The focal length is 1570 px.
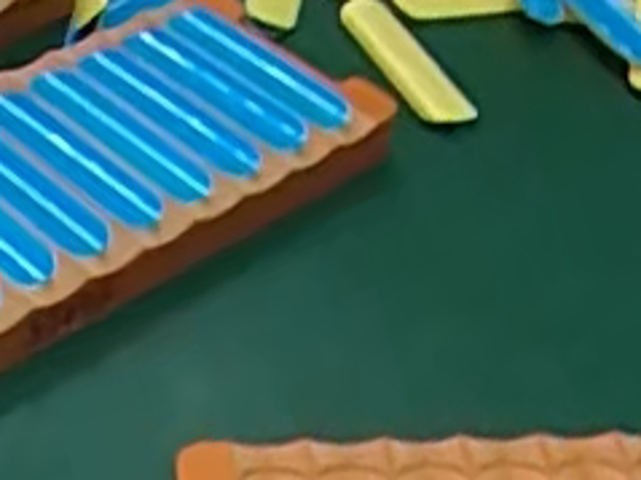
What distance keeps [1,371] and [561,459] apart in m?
0.118

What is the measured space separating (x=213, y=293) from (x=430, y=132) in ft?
0.273

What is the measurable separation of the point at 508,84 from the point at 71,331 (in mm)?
163

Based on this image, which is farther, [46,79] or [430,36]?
[430,36]

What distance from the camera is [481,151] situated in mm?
424

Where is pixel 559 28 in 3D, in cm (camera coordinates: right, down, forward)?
(7.0, -6.3, 47.5)

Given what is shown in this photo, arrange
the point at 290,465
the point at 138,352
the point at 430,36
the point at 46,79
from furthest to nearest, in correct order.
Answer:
the point at 430,36 > the point at 46,79 > the point at 138,352 > the point at 290,465

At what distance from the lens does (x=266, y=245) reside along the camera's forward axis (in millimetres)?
390

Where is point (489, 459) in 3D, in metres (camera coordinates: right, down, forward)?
(0.033, 0.043, 0.320)

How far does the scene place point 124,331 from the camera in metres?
0.359

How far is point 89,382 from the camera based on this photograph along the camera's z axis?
351 millimetres

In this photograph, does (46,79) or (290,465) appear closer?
(290,465)

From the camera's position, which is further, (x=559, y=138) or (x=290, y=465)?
(x=559, y=138)

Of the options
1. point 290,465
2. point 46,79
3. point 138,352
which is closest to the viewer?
point 290,465

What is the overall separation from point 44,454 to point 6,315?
3.4 centimetres

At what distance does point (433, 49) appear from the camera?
1.508 feet

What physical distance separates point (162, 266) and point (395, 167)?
0.080 meters

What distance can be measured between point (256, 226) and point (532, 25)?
0.135 meters

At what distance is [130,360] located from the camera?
0.357 m

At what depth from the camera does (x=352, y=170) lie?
1.333 feet

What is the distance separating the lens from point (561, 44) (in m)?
0.472

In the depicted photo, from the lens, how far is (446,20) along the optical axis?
0.478 m

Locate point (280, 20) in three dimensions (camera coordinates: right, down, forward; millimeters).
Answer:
(-12, -65, 462)
